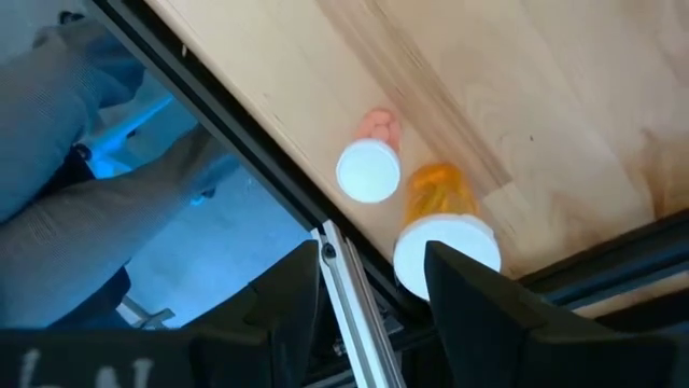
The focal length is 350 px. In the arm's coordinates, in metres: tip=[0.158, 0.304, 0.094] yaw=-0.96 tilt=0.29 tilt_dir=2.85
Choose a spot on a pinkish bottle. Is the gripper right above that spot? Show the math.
Pinkish bottle: at (369, 167)
Where the gripper would land: (392, 187)
Error right in the image ≈ -0.010 m
Error up in the image ≈ 0.008 m
Image right, in the arm's axes = (cos(yaw), sin(yaw)) = (cos(-0.96), sin(-0.96)) = (0.574, -0.819)
Image up, in the arm's axes = (-sin(yaw), cos(yaw)) = (0.819, 0.574)
Move = error right × image right + error up × image up = -0.010 × (0.574, -0.819) + 0.008 × (0.819, 0.574) = (0.001, 0.013) m
New position = tip + move = (0.158, 0.304) + (0.001, 0.013) = (0.159, 0.317) m
Distance to move = √(0.001² + 0.013²) = 0.013 m
Lined up (within 0.02 m)? 0.013 < 0.02, so yes
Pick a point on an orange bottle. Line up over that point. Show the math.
Orange bottle: at (436, 210)
Where the gripper would land: (392, 187)
Error right in the image ≈ 0.019 m
Error up in the image ≈ -0.012 m
Image right, in the arm's axes = (cos(yaw), sin(yaw)) = (cos(-0.96), sin(-0.96)) = (0.574, -0.819)
Image up, in the arm's axes = (-sin(yaw), cos(yaw)) = (0.819, 0.574)
Move = error right × image right + error up × image up = 0.019 × (0.574, -0.819) + (-0.012) × (0.819, 0.574) = (0.001, -0.022) m
New position = tip + move = (0.158, 0.304) + (0.001, -0.022) = (0.159, 0.282) m
Distance to move = √(0.001² + (-0.022)²) = 0.022 m
Lined up to begin with (within 0.02 m)? 0.022 ≥ 0.02, so no
